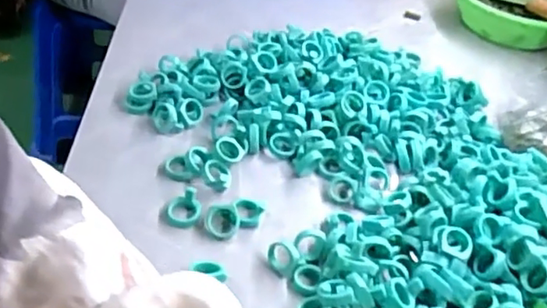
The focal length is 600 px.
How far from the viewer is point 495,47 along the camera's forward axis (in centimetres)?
84.4

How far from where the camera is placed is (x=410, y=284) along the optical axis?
467mm

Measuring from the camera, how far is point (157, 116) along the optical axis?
2.055 ft

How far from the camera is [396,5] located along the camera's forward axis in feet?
2.92

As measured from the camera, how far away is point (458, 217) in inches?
20.40

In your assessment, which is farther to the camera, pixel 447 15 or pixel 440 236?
pixel 447 15

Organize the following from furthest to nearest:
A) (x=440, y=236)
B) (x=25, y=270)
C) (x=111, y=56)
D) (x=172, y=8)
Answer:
(x=172, y=8) → (x=111, y=56) → (x=440, y=236) → (x=25, y=270)

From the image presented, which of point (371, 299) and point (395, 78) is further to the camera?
point (395, 78)

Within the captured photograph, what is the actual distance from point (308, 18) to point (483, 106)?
0.28 metres

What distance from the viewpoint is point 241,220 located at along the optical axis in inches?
20.84

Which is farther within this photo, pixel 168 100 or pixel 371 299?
pixel 168 100

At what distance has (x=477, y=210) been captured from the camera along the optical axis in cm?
50.8

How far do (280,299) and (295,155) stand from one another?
0.17m

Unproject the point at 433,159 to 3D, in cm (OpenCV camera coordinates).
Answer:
(16.1, 0.4, 61.9)

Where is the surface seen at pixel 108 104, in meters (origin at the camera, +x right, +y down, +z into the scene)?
(-0.178, -0.054, 0.644)

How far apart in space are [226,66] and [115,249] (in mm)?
393

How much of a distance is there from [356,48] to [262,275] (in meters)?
0.34

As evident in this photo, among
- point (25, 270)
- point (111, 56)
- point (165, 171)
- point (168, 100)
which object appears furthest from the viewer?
point (111, 56)

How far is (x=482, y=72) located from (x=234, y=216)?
0.45m

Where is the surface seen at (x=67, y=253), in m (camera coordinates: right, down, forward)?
(-0.095, 0.046, 0.283)

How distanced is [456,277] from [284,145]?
0.713 feet

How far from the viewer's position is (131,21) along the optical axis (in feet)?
2.51

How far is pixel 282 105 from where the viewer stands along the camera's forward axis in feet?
2.08
